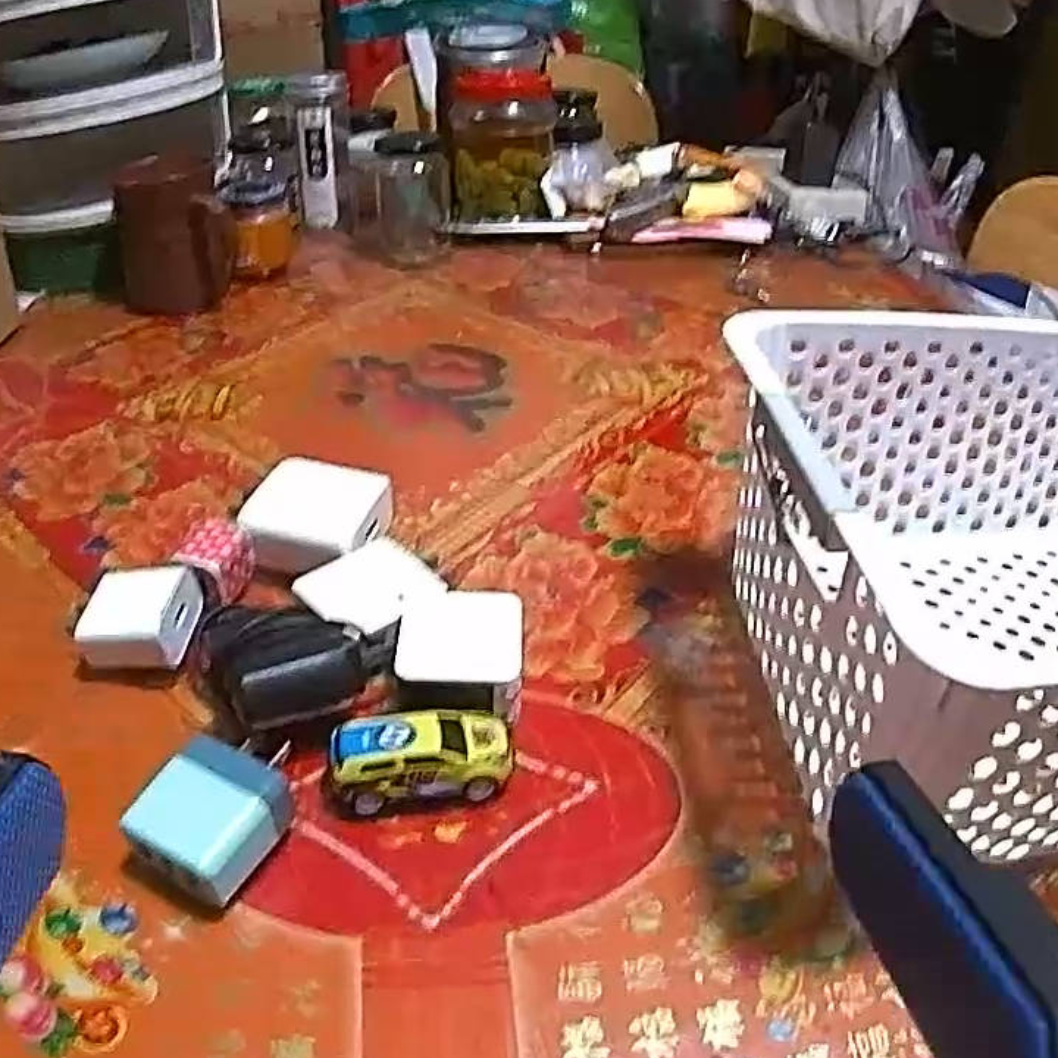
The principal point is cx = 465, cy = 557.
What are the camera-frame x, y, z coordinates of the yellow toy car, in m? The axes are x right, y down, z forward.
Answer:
-0.010, 0.088, 0.299
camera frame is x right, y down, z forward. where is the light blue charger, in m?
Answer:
-0.078, 0.104, 0.271
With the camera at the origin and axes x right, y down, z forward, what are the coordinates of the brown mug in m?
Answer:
-0.214, -0.203, 0.652
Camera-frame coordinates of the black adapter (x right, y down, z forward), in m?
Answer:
-0.056, 0.060, 0.312
